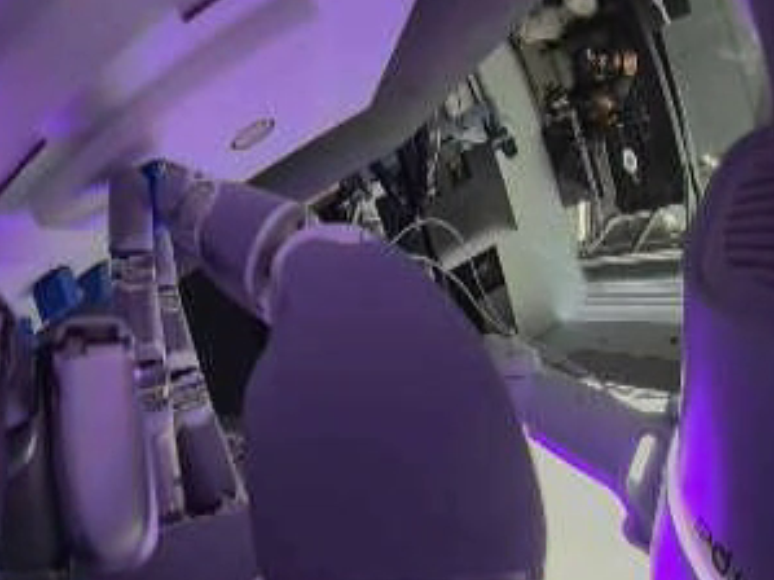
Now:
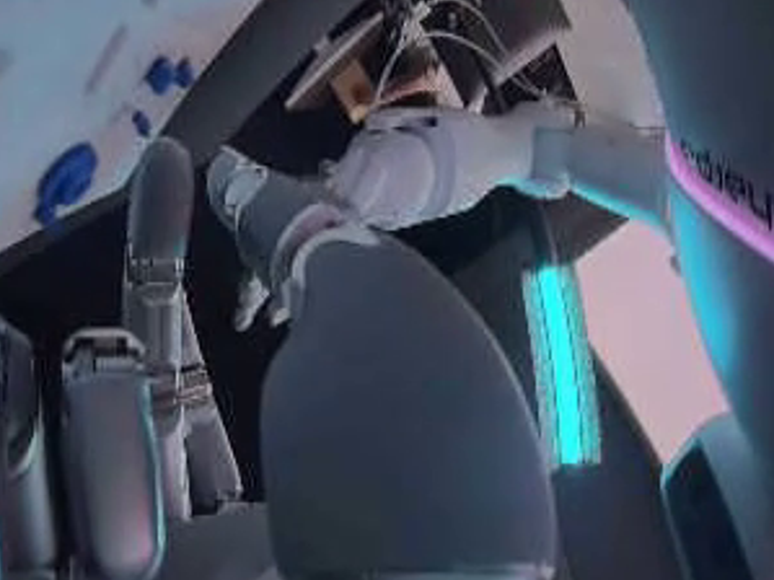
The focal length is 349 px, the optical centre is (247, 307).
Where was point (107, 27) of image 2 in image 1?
out of view
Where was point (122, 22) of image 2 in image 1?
out of view
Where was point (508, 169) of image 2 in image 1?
hidden
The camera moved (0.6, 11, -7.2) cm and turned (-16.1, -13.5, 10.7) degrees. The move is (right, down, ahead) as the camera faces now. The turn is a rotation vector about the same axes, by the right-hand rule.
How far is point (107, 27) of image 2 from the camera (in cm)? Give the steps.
Match in image 1: out of view, so can't triangulate
Estimated depth ≈ 17.5 cm
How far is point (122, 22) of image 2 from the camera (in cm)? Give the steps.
Match in image 1: out of view, so can't triangulate
Estimated depth ≈ 18.1 cm
